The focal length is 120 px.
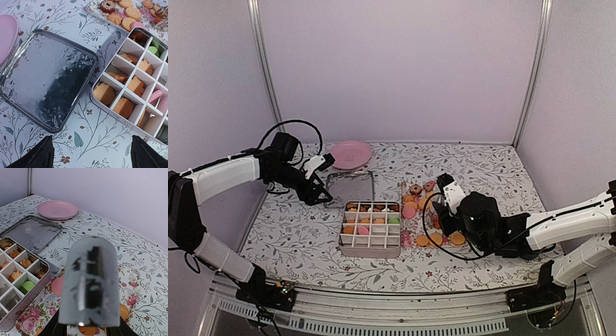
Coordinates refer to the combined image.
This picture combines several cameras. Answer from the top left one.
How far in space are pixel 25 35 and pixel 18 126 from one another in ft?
0.738

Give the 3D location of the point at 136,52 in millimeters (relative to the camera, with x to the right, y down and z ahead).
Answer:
(105, -65, 221)

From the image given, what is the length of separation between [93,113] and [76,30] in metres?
0.198

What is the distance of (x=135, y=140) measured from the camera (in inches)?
3.24

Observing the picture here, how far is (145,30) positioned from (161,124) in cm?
18.6

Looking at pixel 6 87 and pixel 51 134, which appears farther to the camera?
pixel 6 87

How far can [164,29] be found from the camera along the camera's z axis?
0.267 metres

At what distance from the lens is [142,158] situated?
0.219ft

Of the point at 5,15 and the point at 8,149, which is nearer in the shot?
the point at 8,149

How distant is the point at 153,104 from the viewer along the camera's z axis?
0.207 metres

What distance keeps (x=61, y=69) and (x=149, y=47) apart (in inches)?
7.68

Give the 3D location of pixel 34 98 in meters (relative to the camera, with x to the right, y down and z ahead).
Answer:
(-0.102, 0.029, 0.230)

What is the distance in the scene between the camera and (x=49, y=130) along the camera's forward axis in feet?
0.698

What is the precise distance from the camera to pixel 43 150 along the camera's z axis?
0.074 meters

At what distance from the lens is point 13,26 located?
0.270 metres

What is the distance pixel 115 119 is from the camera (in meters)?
0.221

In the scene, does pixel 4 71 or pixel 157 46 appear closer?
pixel 157 46
